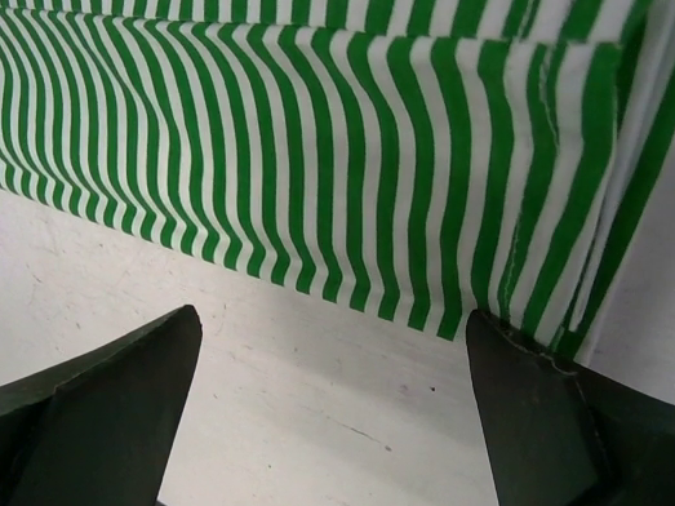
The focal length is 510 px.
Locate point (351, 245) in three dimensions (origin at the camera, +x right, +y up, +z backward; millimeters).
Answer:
(4, 2, -154)

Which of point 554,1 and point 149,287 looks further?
point 149,287

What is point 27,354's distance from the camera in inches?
13.06

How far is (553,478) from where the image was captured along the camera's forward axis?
0.086 m

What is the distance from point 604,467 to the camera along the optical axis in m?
0.068

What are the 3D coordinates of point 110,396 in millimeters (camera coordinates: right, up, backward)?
(-43, -27, -96)

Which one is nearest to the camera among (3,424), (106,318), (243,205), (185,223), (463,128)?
(3,424)

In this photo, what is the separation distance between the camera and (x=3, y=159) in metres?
0.231

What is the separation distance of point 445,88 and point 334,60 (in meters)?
0.029

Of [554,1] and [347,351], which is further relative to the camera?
[347,351]

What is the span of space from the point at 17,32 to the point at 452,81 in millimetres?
166

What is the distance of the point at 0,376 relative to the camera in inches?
14.83

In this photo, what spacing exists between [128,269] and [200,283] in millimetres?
44

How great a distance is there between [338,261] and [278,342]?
0.179 feet

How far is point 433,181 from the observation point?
130mm

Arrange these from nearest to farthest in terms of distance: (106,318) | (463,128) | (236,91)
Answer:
(463,128) < (236,91) < (106,318)

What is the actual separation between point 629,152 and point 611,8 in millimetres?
29

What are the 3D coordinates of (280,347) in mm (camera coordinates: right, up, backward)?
(-22, -37, -198)

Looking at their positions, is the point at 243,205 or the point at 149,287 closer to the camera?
the point at 243,205

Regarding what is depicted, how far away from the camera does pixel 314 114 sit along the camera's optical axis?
0.457ft

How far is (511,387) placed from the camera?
0.109m

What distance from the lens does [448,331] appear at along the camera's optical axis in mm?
153

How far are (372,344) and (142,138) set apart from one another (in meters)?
0.108
